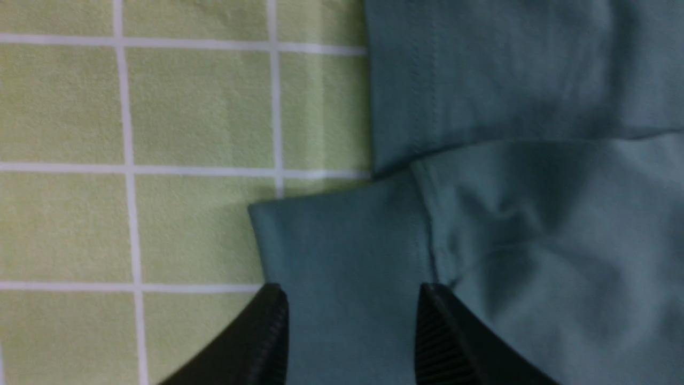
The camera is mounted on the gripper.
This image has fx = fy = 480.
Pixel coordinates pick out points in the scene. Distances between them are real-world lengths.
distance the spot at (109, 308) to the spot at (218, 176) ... 5.8 centimetres
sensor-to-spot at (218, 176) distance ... 15.8 centimetres
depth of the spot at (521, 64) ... 15.9 centimetres
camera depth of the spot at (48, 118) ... 15.3 centimetres
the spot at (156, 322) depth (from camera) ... 16.4 centimetres
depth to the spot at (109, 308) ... 16.2 centimetres
